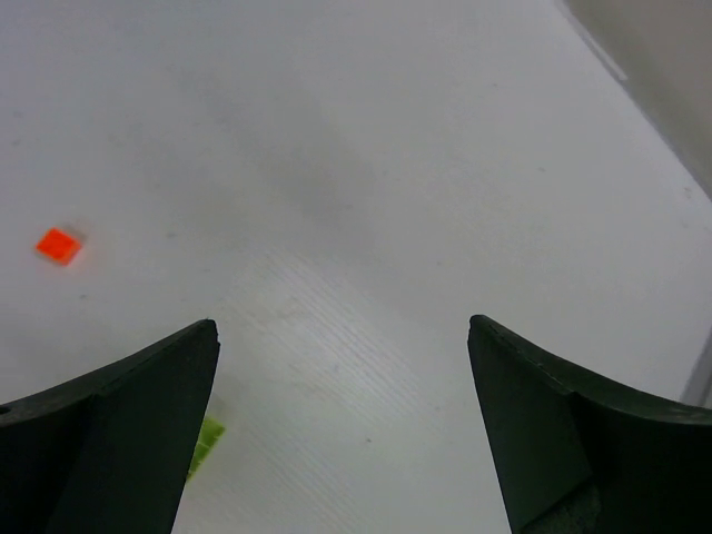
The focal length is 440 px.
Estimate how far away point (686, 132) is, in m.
0.506
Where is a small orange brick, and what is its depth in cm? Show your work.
Location: (58, 245)
Opposite edges: (51, 258), (66, 232)
Size in pixels = sqrt((66 - 51)**2 + (258 - 232)**2) = 30 px
True size ~ 1.7 cm
Distance = focal length * true size / size in pixels = 440 * 1.7 / 30 = 24.9 cm
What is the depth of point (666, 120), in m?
0.510
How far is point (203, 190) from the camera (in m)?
0.304
